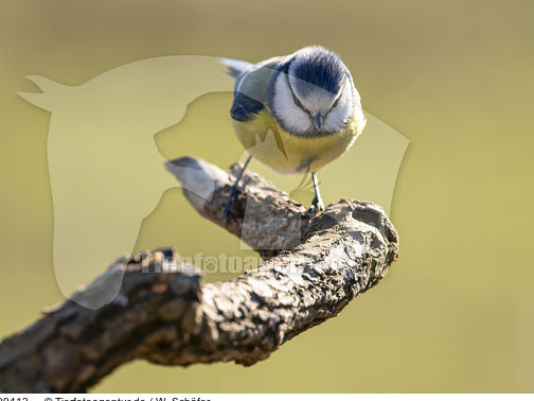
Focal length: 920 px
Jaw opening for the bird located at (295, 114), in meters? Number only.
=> 0.058
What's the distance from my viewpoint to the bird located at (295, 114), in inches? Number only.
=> 13.3
